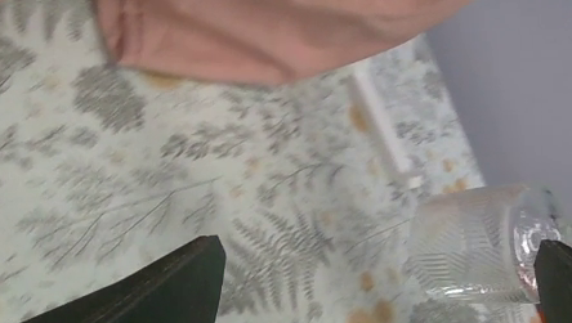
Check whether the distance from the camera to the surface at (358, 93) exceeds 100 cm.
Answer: no
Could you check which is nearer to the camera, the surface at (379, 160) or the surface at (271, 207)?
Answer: surface at (271, 207)
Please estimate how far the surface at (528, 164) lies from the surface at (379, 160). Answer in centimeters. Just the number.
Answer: 32.6
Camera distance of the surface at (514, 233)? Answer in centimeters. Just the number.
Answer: 27.2
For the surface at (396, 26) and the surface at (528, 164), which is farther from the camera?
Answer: surface at (528, 164)
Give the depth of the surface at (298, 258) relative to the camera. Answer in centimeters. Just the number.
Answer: 53.8
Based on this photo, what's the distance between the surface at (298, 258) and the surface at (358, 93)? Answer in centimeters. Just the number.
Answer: 24.9
